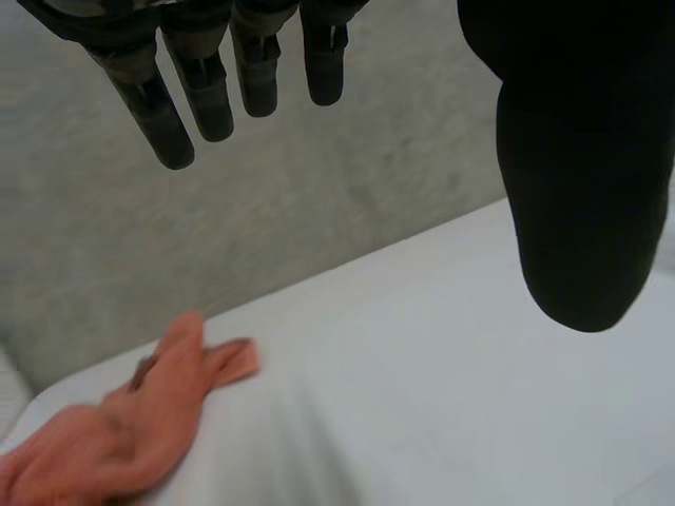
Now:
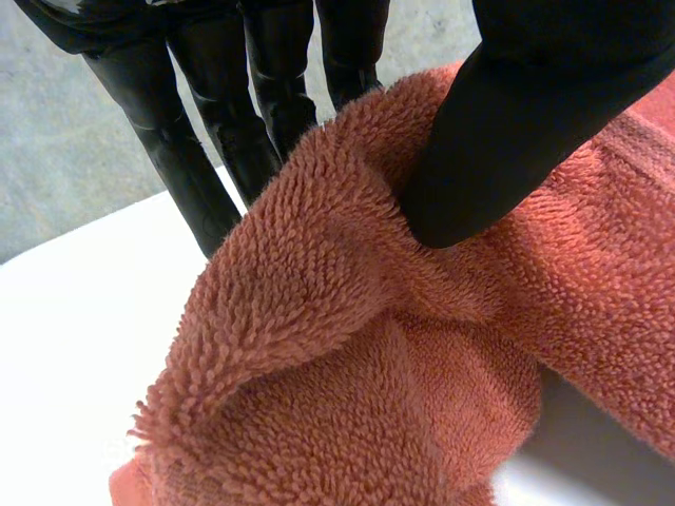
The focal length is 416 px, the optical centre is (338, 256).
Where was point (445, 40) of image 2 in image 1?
[458, 191]
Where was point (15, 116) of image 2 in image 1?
[77, 263]
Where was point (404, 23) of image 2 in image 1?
[420, 179]
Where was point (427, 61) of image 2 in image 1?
[442, 209]
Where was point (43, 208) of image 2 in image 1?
[87, 339]
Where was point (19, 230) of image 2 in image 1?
[63, 358]
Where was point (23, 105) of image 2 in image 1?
[85, 255]
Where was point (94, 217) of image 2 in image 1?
[130, 347]
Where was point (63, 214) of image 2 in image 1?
[103, 345]
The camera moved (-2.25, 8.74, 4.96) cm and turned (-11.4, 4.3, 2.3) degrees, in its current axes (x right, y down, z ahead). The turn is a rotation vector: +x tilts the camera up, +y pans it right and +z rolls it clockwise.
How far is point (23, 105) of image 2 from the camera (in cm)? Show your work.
In image 1: (85, 255)
Lens distortion: small
With the camera's turn undone = (85, 255) rotated by (11.4, -4.3, -2.3) degrees = (33, 181)
Shift in y = 181 - 105 = 76 px
Pixels from centre = 181 - 256 = -75 px
Depth = (focal length · move down - pixels from centre · move ahead) / shift = (416 · 8.74 - (-75) · 4.96) / 76 = (3635.84 - (-372)) / 76 = 4007.84 / 76 = 52.7 cm
